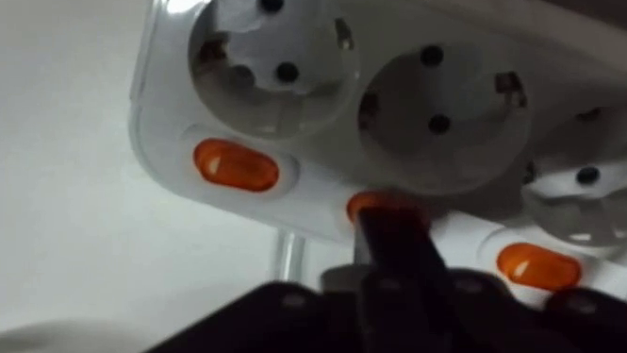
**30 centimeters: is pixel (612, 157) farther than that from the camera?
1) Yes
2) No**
2

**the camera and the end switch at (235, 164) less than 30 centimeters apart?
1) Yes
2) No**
1

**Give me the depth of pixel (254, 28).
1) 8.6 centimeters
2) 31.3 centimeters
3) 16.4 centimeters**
3

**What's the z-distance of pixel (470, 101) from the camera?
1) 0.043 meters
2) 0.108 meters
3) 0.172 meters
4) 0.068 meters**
3

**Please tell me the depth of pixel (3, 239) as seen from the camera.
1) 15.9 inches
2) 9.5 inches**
2

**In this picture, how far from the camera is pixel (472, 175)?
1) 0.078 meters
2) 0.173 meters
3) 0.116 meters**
2

